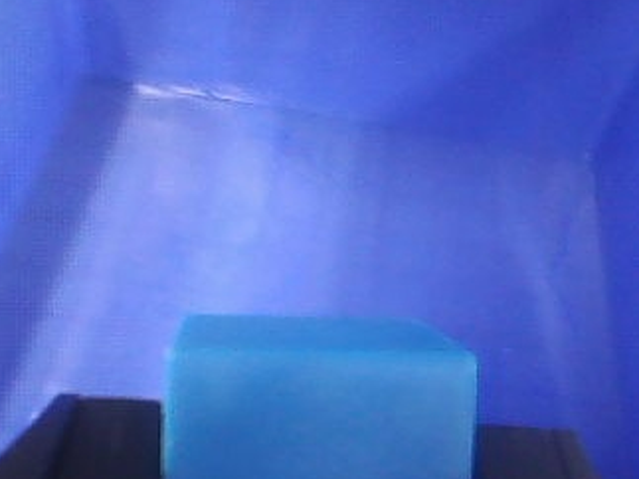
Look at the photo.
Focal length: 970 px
I want to know how far the spot at pixel column 133, row 139 is from the camera. (Unit: mm) Roughly is fine. Spell it out.
Answer:
Five hundred forty-nine millimetres
please estimate depth for the spot at pixel column 97, row 212
(Unit: mm) Roughly is fine. Spell it out.
Answer:
Five hundred seven millimetres
How far does the spot at pixel column 465, row 470 sit from the spot at pixel column 93, row 218 in mm? Roughly is fine. Spell it out.
Answer:
Four hundred twenty-five millimetres
